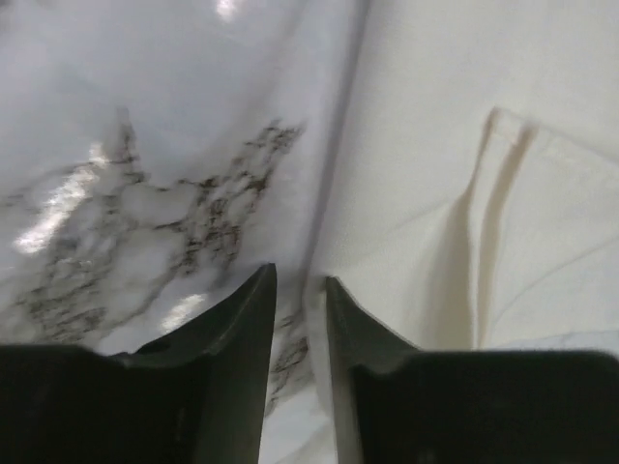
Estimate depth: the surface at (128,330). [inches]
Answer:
5.5
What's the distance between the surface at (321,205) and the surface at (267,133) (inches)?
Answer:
1.4
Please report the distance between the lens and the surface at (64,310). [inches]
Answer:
5.1
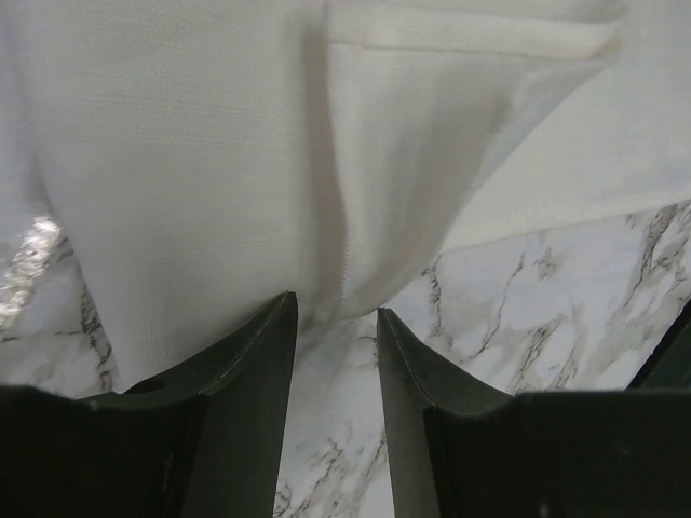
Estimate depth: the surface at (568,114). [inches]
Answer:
7.0
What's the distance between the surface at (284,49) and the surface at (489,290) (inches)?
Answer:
5.2
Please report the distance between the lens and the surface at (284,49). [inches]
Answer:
5.1
